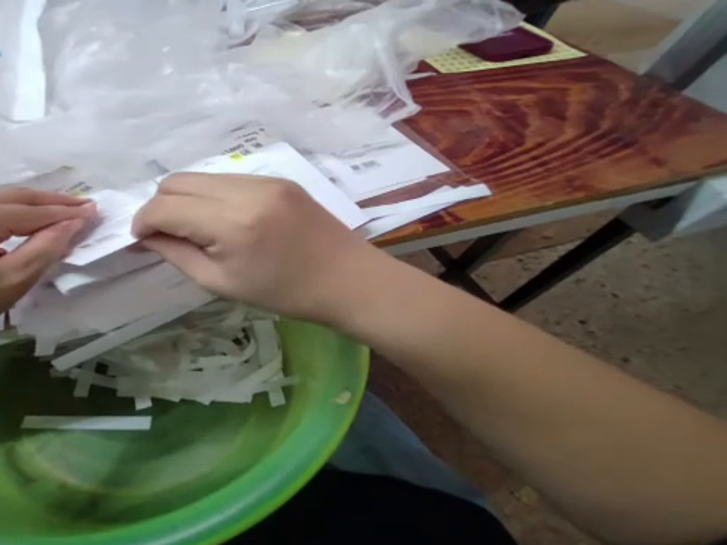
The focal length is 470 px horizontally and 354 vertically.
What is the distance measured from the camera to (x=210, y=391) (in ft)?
1.293

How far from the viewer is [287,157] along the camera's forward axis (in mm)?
350

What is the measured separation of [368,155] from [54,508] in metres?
0.412

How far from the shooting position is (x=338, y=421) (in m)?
0.279

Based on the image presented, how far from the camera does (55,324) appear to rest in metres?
0.248

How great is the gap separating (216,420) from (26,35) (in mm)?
444

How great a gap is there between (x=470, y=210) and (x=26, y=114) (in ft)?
1.079

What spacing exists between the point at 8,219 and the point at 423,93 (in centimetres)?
41.9

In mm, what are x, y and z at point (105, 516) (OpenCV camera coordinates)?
(-169, 216, 310)

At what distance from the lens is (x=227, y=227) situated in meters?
0.175

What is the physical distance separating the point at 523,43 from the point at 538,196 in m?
0.294

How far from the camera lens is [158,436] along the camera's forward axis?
0.366 m

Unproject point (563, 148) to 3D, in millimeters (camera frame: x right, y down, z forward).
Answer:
(155, -139, 445)

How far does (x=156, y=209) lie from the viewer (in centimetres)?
18.3

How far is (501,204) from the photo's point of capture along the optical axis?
0.390 m

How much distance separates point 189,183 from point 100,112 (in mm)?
153

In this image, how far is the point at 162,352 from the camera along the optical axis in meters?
0.397

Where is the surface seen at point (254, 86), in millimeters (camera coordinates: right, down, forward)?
(-76, -187, 329)
